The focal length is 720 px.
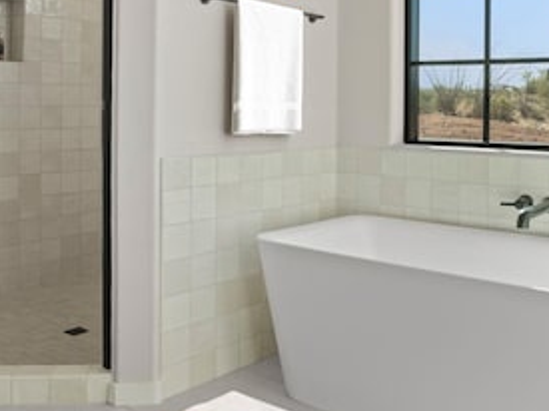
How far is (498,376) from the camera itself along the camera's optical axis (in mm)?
2165

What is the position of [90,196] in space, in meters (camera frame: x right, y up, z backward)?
(-1.09, 0.06, -4.37)

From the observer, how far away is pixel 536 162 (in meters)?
2.87

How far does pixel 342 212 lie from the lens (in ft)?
11.5

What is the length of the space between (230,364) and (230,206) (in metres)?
0.65

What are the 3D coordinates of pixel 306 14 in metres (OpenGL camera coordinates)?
(0.14, 0.86, -3.14)

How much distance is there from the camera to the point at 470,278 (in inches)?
85.2

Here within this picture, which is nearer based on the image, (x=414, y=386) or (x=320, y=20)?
(x=414, y=386)

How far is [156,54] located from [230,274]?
37.4 inches

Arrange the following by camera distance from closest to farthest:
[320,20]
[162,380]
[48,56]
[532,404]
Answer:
[532,404], [162,380], [320,20], [48,56]

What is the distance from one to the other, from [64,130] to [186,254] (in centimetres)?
175

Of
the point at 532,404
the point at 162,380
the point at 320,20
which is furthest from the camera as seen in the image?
the point at 320,20

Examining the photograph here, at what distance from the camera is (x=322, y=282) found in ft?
8.40

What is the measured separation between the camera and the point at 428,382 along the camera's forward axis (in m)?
2.34

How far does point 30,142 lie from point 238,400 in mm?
2149

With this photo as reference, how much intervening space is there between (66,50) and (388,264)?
101 inches

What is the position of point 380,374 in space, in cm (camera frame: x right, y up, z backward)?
(36, -56, -247)

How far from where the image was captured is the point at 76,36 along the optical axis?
4130 mm

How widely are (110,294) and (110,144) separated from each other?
21.6 inches

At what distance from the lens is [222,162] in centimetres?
289

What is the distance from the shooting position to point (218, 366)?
9.83 feet

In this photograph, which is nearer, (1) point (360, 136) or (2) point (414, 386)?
(2) point (414, 386)

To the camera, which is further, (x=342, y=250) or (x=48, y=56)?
(x=48, y=56)
